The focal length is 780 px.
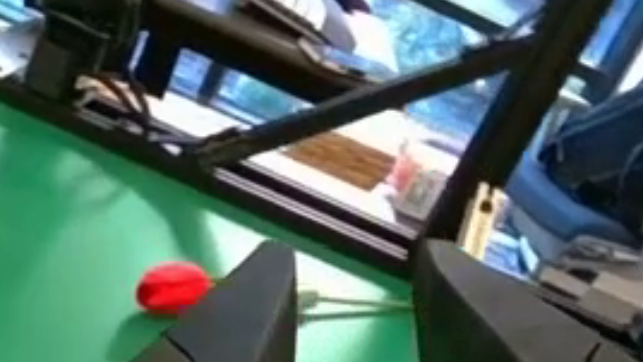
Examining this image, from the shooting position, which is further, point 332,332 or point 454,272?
point 332,332

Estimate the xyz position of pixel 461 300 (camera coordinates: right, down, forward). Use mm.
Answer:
(15, 13, 86)

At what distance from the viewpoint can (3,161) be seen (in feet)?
1.812

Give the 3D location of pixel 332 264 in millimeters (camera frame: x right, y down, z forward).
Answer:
(8, 69, 646)

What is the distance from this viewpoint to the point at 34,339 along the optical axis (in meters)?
0.406

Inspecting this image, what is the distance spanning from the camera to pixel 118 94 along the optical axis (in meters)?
0.694

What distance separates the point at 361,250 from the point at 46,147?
277 millimetres

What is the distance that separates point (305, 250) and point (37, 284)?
0.836 ft

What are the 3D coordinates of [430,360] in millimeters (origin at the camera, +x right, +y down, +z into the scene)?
(13, 22, 97)

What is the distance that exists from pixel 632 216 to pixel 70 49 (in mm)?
2257

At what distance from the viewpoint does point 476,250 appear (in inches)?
25.39

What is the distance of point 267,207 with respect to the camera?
66.8cm

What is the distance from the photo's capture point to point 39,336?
0.408 meters

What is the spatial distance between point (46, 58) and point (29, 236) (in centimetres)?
20.7

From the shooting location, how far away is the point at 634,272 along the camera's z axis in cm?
252.3

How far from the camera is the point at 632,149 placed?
8.350ft

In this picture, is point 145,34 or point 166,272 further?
point 145,34

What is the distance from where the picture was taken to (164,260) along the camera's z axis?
21.06 inches

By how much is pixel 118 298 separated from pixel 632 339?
1.665ft

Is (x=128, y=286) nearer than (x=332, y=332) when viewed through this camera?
Yes

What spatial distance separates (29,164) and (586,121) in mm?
2509

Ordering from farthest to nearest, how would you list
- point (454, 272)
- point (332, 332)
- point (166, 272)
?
point (332, 332) > point (166, 272) > point (454, 272)

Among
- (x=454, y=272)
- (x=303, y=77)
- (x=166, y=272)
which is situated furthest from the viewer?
(x=303, y=77)
